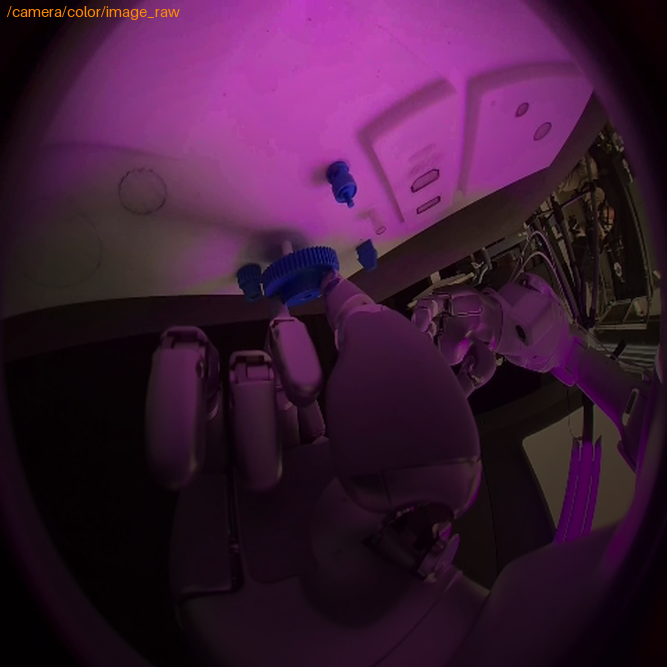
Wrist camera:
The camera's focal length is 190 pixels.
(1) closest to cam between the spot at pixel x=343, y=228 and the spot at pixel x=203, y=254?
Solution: That's the spot at pixel x=203, y=254.
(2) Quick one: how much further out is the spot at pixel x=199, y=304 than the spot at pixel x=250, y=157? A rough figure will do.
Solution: Roughly 4 in.
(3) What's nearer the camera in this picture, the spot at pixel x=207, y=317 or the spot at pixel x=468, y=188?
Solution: The spot at pixel x=468, y=188 is nearer the lens.
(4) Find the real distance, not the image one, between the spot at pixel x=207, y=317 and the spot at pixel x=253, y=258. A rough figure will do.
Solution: Roughly 5 in in a straight line.
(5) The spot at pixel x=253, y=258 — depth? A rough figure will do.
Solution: Looks like 5 in.
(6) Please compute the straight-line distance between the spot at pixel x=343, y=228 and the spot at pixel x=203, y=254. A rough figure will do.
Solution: Close to 4 in.
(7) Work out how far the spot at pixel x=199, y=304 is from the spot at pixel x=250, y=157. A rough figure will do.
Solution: 6 in or so.
